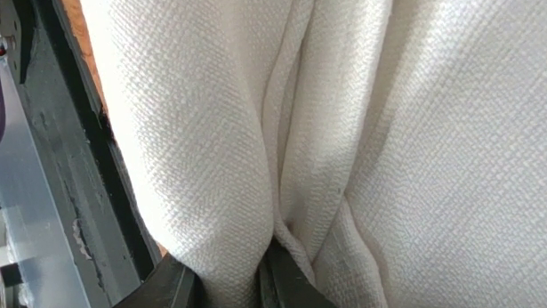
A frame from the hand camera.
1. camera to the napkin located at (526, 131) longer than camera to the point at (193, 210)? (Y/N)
N
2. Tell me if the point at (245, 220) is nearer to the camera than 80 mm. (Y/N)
N
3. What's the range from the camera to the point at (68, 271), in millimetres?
421 mm
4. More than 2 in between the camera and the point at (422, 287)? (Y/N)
Y
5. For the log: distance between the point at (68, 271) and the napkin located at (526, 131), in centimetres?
39.6 cm
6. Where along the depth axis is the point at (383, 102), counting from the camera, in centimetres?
10.9 cm
